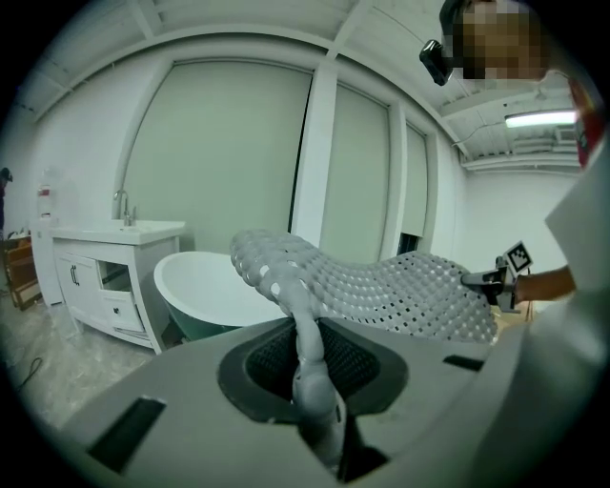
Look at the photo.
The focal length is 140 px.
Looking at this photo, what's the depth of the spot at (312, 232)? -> I'd say 113.4 cm.
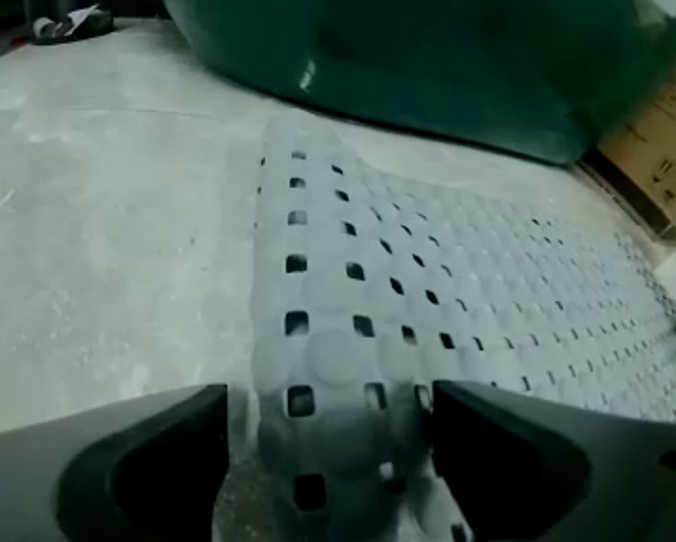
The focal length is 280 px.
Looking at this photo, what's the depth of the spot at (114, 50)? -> I'd say 32.1 cm.
